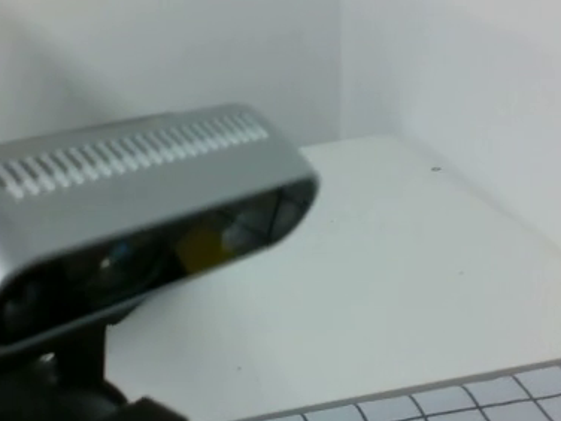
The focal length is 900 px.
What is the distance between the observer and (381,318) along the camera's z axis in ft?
2.452

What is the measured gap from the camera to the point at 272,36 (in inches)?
43.77

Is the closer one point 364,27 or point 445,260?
point 445,260

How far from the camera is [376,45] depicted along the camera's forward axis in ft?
3.589

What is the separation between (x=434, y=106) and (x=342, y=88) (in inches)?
8.52

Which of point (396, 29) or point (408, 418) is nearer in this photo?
point (408, 418)

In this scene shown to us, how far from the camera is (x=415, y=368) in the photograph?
2.231 feet

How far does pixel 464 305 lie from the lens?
0.762 metres

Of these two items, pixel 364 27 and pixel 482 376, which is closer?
pixel 482 376

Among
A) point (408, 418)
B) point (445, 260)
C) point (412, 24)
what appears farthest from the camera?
point (412, 24)

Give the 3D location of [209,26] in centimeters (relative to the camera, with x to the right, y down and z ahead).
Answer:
(-8.4, -21.7, 107.7)

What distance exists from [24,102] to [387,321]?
1.728ft

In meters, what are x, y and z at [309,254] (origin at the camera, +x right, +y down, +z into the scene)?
(0.028, 0.042, 0.857)

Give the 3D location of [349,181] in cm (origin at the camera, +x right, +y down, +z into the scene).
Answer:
(7.6, -3.2, 101.3)

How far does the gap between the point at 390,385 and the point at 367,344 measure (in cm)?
5.7

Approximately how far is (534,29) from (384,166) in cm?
26.9

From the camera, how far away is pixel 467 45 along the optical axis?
923mm

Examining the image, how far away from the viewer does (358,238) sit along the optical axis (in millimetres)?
886

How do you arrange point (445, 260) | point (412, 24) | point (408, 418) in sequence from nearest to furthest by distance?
point (408, 418)
point (445, 260)
point (412, 24)

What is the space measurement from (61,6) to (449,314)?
55.0cm

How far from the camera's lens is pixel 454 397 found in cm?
64.7

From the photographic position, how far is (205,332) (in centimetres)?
73.9

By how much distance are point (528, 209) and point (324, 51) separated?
381 millimetres
